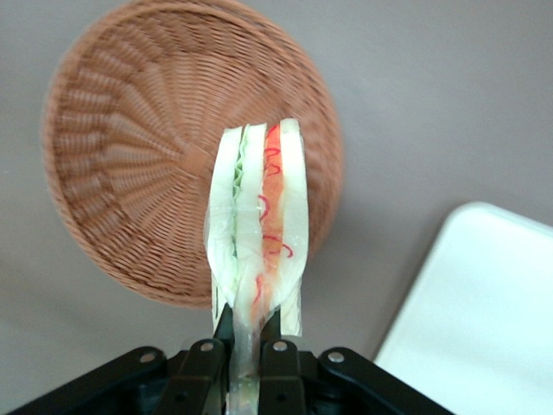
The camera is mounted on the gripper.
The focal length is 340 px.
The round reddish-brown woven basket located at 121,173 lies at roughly 14 in from the camera.
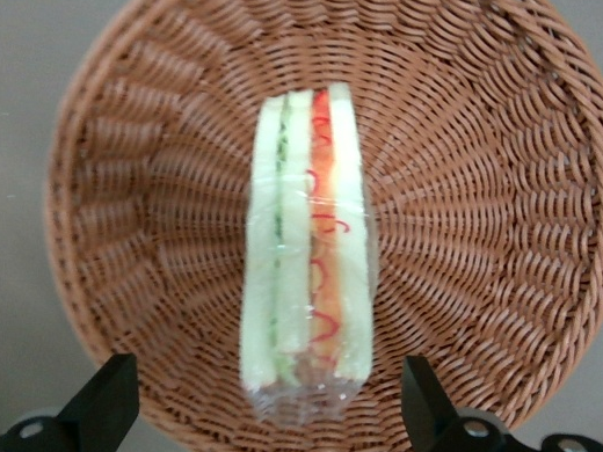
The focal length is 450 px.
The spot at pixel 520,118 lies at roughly 9 in from the camera.
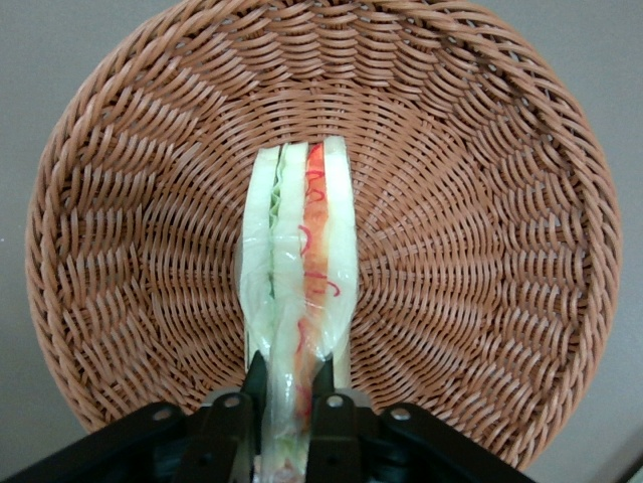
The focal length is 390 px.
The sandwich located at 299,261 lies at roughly 6 in from the camera.
